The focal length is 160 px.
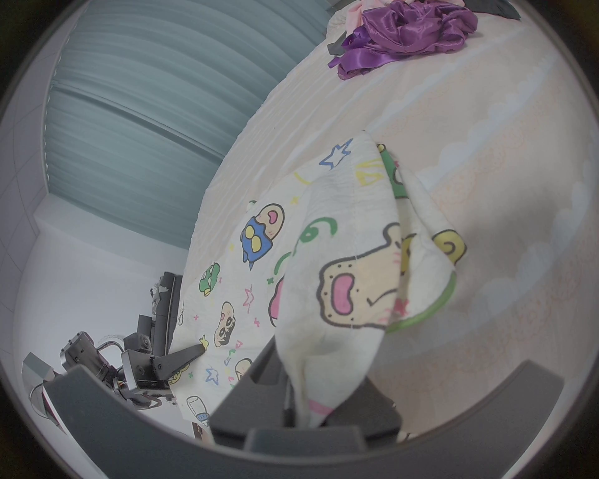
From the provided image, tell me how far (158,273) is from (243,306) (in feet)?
8.329

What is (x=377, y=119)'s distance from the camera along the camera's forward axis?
11.9 cm

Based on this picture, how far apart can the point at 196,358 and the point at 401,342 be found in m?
0.259

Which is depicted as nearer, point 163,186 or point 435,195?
point 435,195

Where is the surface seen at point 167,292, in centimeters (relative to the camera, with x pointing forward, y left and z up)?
(168.9, 170.5, -68.1)

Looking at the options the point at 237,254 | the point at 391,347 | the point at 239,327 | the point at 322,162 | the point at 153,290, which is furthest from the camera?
the point at 153,290

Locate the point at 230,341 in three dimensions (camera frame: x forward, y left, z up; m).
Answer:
(0.161, 0.080, -0.118)

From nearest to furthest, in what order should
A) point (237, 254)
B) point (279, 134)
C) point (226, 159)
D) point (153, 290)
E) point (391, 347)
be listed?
point (391, 347)
point (237, 254)
point (279, 134)
point (226, 159)
point (153, 290)

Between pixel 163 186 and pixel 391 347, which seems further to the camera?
pixel 163 186

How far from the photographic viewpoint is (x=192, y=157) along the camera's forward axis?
1.235 m

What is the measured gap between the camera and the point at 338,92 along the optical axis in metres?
0.186

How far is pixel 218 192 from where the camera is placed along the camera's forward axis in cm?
62.3

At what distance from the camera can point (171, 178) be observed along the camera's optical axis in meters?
1.310

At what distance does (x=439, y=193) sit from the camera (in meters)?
0.072

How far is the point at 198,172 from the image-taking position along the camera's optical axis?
4.452ft

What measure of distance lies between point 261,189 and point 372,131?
18.6 centimetres

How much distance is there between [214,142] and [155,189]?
858 millimetres

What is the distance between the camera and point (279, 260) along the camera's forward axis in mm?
130

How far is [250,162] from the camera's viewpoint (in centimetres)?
38.9

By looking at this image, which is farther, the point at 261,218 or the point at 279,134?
the point at 279,134

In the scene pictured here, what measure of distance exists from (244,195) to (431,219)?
320 mm

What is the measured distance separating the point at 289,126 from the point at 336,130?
6.47 inches

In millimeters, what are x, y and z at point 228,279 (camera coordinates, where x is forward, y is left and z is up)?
(190, 88, -50)
